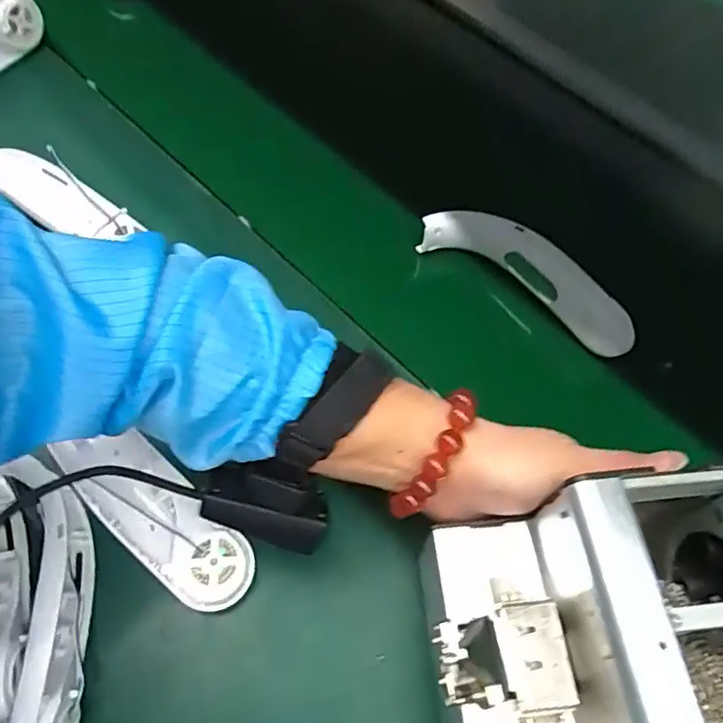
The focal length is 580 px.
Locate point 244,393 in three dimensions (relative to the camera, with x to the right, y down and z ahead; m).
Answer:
(-0.055, 0.015, 0.271)

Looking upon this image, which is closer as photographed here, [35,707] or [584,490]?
[584,490]

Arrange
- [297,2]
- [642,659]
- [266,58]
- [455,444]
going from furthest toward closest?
[266,58], [297,2], [455,444], [642,659]

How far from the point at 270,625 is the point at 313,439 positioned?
0.155 m

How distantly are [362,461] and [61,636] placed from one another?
0.719 feet

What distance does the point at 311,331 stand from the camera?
28.8 centimetres

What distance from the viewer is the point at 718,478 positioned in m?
0.267

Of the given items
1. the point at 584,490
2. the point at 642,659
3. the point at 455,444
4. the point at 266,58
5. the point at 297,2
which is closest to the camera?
the point at 642,659

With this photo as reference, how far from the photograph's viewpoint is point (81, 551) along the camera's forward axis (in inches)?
15.15

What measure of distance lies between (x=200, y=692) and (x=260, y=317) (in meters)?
0.237

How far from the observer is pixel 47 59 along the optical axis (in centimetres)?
59.1

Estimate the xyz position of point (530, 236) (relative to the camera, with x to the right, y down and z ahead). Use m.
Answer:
(0.146, -0.107, 0.500)

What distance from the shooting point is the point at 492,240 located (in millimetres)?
514

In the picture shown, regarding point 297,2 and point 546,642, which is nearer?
point 546,642

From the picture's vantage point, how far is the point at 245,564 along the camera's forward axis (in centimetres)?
37.2

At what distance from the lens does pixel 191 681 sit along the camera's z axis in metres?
0.350

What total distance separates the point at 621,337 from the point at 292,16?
1046 mm

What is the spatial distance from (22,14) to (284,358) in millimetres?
542

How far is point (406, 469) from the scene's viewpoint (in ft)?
0.999

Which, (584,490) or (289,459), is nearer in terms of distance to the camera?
(584,490)

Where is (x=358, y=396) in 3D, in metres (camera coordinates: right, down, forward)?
(-0.002, 0.018, 0.288)

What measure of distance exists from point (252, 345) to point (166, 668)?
0.734ft

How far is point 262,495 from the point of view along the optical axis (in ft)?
0.993
